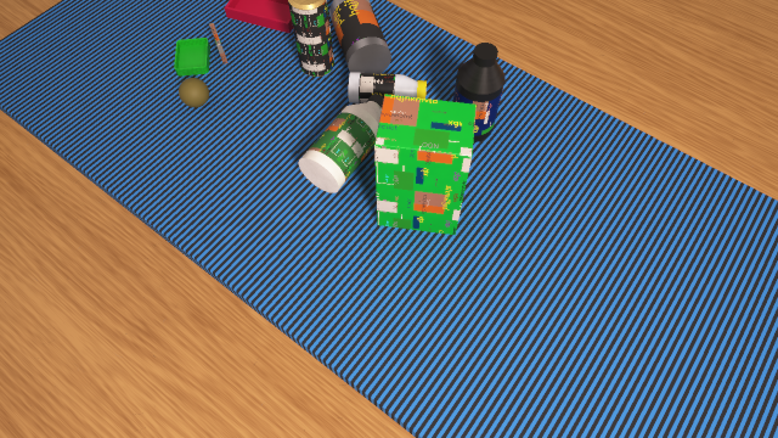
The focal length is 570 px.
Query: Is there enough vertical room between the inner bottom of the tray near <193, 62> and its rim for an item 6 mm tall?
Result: Yes.
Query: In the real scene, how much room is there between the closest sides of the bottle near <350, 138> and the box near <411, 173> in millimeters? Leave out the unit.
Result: 35
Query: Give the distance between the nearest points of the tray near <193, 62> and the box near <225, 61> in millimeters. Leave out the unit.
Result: 10
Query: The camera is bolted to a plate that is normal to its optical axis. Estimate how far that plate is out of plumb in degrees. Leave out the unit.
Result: 60
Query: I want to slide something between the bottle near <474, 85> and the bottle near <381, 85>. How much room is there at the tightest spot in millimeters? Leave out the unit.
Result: 42
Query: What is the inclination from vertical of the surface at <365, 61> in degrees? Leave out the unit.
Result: 0
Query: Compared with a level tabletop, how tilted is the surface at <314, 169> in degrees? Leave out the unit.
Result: 90
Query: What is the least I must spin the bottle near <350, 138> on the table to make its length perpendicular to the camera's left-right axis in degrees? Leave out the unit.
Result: 32
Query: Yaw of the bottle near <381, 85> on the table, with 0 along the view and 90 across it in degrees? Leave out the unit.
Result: 86
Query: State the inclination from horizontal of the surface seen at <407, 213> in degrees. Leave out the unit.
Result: 90
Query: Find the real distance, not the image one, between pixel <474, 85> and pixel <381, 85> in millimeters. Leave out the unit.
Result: 151
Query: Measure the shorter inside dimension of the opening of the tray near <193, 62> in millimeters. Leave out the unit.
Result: 45
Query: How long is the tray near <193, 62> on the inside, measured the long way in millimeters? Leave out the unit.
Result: 60
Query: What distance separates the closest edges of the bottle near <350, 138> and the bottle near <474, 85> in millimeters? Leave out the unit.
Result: 90
